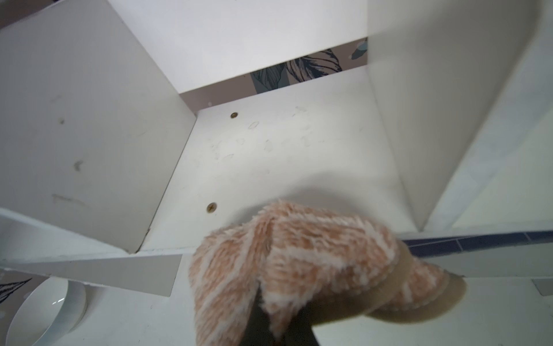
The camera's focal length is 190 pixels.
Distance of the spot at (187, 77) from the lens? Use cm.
around 18.8 cm
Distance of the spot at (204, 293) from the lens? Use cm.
around 9.1 cm
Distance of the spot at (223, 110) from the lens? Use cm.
around 20.7 cm
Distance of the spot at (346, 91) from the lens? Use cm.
around 16.8 cm
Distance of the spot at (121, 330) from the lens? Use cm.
around 35.0 cm
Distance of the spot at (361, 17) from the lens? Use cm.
around 14.9 cm
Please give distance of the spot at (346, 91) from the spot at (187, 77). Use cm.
around 15.0 cm
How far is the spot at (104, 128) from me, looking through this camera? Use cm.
around 13.1 cm
